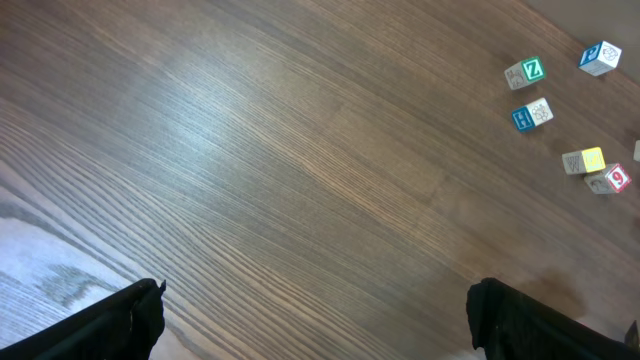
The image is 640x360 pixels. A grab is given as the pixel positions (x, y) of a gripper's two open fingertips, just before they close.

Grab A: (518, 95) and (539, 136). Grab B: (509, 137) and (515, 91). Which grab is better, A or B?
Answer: A

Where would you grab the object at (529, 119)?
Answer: [[524, 140], [529, 95]]

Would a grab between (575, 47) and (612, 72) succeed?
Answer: Yes

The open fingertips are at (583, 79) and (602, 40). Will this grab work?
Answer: Yes

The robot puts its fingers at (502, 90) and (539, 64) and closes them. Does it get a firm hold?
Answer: Yes

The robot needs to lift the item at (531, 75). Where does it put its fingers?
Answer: [[502, 65], [537, 85]]

